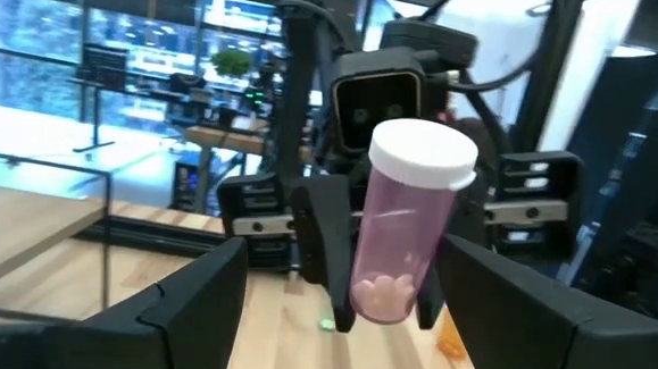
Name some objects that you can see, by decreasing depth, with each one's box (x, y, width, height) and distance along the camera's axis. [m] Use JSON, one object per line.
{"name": "standing desk", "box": [67, 77, 116, 76], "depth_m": 3.847}
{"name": "black computer monitor", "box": [77, 43, 51, 48], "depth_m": 3.737}
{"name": "black computer tower", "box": [169, 156, 30, 56], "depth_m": 2.453}
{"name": "green potted plant", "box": [210, 49, 41, 29], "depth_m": 1.945}
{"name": "standing desk", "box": [184, 118, 130, 95], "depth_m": 1.919}
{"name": "wooden board", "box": [113, 201, 111, 33], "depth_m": 0.713}

